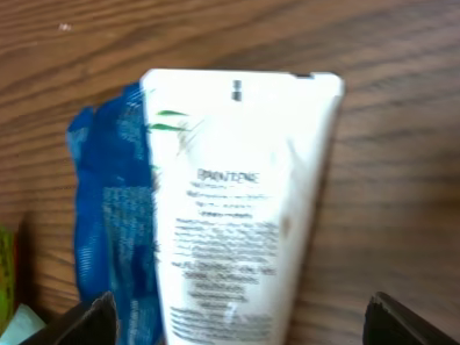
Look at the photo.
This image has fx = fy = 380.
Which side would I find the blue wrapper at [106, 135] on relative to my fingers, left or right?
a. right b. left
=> b
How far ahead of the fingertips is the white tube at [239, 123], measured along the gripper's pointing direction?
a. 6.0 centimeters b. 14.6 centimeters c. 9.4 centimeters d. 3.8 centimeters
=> a
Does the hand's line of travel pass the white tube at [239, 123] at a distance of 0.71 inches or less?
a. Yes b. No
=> b
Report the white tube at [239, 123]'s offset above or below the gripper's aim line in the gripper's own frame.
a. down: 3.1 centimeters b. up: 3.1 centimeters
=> b
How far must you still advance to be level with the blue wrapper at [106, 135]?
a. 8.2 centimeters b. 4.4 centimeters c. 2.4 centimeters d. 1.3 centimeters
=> a
